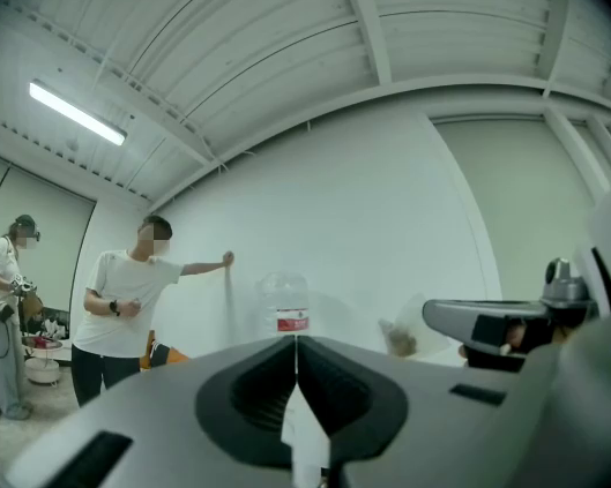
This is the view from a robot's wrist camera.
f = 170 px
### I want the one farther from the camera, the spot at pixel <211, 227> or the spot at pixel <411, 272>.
spot at pixel <211, 227>

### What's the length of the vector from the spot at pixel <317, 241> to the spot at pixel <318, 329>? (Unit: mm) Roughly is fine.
533

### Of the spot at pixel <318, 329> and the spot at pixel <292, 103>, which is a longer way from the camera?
spot at pixel <292, 103>

